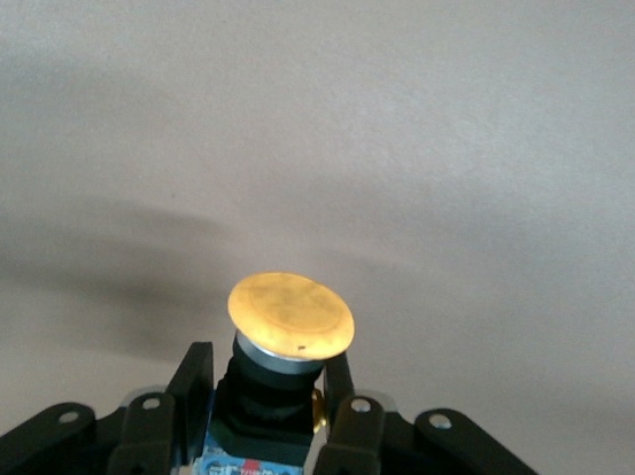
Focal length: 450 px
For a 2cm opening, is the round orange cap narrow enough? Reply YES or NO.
NO.

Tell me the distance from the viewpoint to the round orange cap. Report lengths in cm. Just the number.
12.6

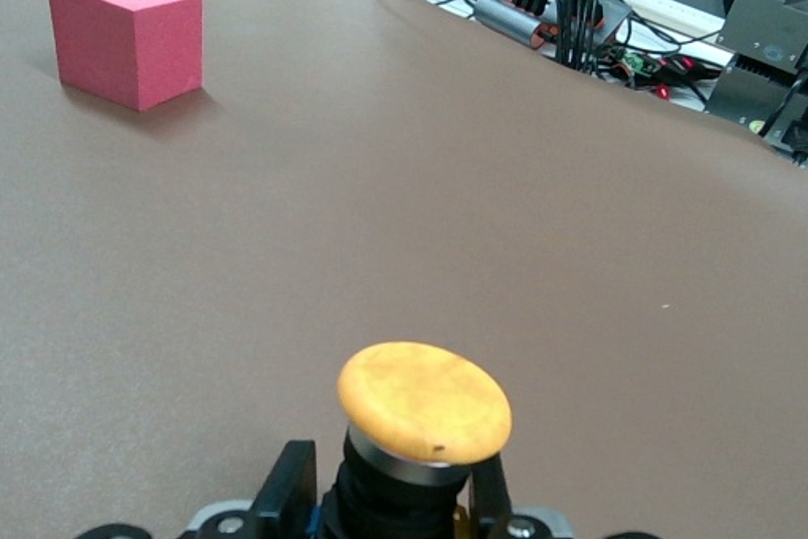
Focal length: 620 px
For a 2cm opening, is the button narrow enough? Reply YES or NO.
NO.

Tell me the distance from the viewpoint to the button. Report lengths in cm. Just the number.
12.5

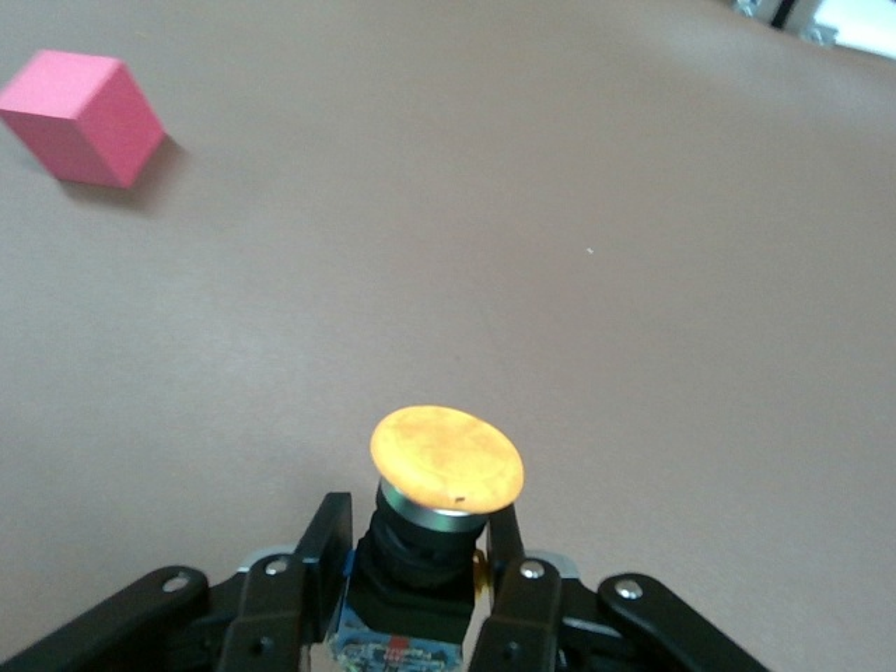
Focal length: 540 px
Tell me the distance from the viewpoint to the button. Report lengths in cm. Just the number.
12.0

